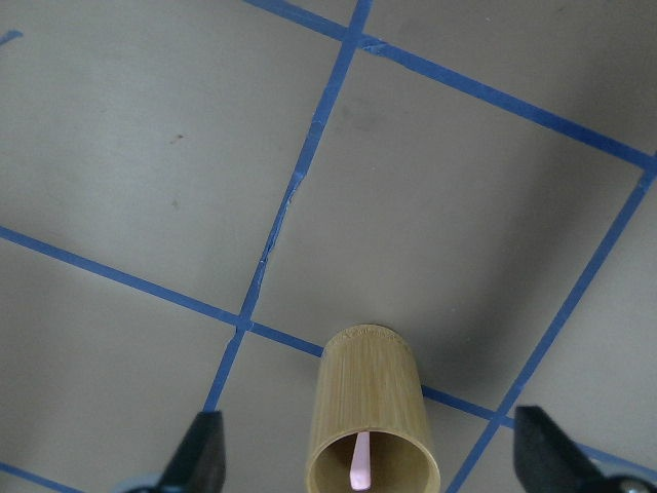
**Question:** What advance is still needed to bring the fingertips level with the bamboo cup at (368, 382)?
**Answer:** Moving straight along its axis, the tool tip reaches the level of the bamboo cup at (368, 382) after 0.151 metres.

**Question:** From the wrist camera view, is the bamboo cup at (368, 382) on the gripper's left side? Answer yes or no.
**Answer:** No

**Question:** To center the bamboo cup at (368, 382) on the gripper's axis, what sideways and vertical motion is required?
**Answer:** Aligning the claw with the bamboo cup at (368, 382) in the end effector's frame takes 0.012 metres to the right and 0.049 metres down.

